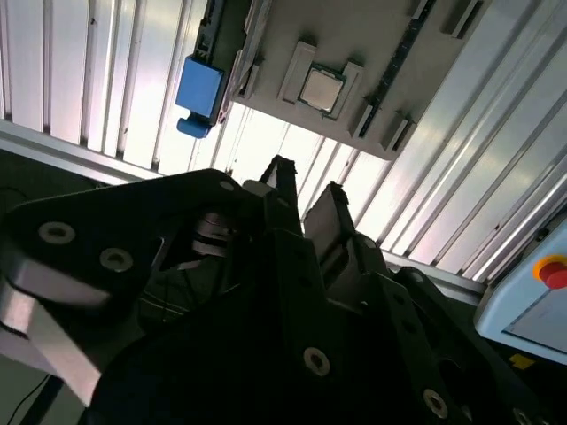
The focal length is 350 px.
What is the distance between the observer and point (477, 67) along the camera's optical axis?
1.064 ft

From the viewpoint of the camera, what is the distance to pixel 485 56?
319 mm

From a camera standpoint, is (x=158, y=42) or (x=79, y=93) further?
(x=79, y=93)

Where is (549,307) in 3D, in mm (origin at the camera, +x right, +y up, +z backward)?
(327, -118, -424)

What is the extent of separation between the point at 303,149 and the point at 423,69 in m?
0.14

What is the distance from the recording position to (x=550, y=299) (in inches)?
16.39

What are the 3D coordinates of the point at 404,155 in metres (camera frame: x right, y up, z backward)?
(0.130, 0.059, -0.373)

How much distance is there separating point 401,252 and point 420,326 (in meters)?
0.37

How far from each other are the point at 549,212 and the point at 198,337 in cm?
46.3

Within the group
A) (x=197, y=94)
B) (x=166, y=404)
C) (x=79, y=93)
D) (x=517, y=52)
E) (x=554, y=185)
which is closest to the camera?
(x=166, y=404)

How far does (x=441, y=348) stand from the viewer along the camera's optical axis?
10.0cm

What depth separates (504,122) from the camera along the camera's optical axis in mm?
349

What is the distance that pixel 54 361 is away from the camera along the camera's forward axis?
2.52 inches

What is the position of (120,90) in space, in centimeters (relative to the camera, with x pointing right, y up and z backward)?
(-16.3, 12.2, -35.3)

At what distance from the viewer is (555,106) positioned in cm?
33.9

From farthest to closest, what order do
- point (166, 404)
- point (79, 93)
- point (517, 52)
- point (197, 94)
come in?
point (79, 93), point (517, 52), point (197, 94), point (166, 404)

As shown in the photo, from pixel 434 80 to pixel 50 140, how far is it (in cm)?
40.2

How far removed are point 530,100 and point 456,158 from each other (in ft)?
0.27

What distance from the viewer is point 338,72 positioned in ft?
1.06

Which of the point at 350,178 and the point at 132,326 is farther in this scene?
the point at 350,178

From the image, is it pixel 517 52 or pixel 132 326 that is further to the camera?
pixel 517 52

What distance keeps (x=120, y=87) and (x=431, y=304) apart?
1.165 feet

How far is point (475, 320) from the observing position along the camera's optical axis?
457mm
